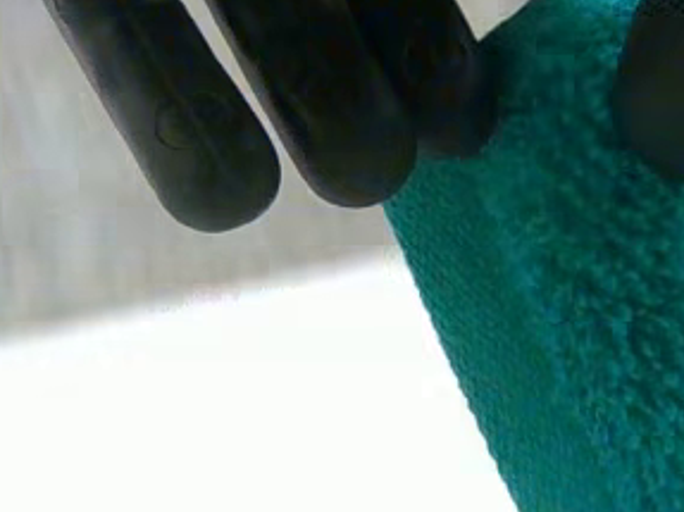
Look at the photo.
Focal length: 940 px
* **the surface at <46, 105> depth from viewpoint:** 688 mm.
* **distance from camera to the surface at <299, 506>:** 463 mm.
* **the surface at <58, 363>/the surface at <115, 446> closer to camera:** The surface at <115, 446>.
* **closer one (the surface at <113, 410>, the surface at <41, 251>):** The surface at <113, 410>.
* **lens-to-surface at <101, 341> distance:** 703 mm.
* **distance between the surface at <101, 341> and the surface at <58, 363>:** 34 mm.
